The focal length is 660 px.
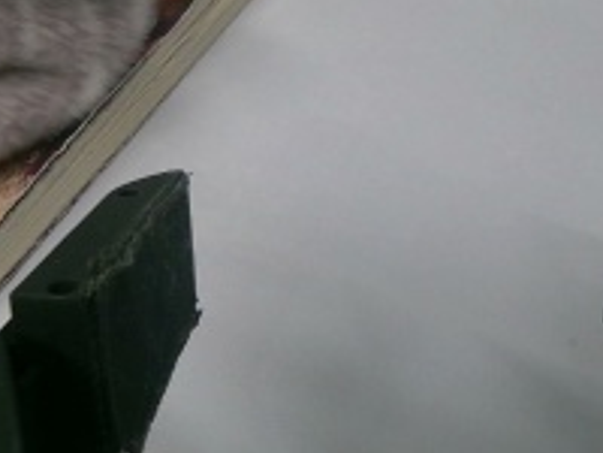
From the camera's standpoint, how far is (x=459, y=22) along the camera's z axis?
178 millimetres

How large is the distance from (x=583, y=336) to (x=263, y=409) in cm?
6.1

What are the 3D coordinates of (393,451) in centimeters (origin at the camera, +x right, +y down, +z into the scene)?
(1.6, 3.9, 11.5)

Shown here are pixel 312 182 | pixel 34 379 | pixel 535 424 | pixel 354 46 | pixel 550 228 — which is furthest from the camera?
pixel 354 46

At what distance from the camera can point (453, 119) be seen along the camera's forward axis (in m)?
0.158

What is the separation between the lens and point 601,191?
0.136m

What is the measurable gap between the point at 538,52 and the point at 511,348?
84 millimetres

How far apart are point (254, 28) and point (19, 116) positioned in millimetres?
72

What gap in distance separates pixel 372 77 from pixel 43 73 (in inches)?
3.26

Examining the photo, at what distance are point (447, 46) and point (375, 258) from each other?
2.72 inches

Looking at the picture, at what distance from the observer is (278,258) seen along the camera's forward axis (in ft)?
0.475

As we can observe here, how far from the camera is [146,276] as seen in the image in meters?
0.084

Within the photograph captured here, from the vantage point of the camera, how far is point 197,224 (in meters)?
0.156

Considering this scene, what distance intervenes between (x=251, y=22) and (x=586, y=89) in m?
0.100

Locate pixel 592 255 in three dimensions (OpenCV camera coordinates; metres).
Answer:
(0.059, 0.006, 0.128)

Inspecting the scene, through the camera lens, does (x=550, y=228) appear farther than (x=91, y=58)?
No

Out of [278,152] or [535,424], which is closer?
[535,424]

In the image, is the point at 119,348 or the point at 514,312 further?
the point at 514,312

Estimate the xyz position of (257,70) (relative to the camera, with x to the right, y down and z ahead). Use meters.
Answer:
(-0.012, -0.044, 0.184)

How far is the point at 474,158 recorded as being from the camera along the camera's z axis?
0.149m

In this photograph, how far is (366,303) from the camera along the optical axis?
0.438 ft

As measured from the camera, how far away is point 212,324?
139mm

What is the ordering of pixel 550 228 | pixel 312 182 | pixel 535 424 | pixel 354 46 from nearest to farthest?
pixel 535 424 → pixel 550 228 → pixel 312 182 → pixel 354 46
